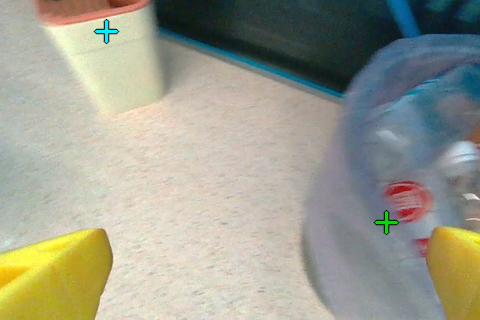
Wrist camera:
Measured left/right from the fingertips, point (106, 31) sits 7.8 inches left.
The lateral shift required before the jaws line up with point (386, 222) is 2.8 inches right.
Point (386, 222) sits 7.6 inches from the camera.
